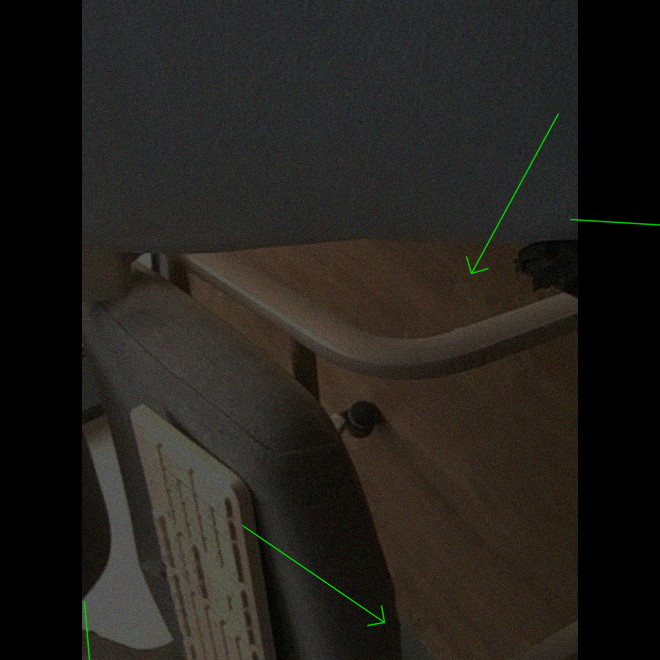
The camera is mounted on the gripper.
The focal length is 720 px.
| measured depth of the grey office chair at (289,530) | 454mm |
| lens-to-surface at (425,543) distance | 1357mm |
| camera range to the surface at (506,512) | 1096mm |
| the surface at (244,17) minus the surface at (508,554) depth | -1071mm |
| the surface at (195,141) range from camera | 76mm |
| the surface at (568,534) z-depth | 993mm |
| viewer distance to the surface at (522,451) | 1003mm |
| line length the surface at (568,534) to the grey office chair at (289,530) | 666mm |
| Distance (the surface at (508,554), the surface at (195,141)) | 1163mm |
